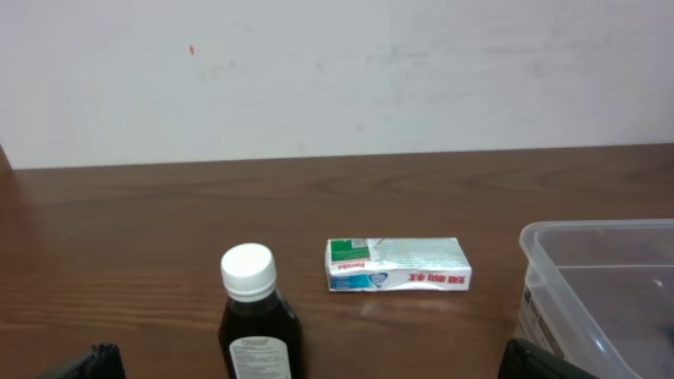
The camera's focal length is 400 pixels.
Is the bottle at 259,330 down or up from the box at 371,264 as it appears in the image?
down
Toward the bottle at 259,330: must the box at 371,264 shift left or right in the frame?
left
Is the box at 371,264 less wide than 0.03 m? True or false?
False.
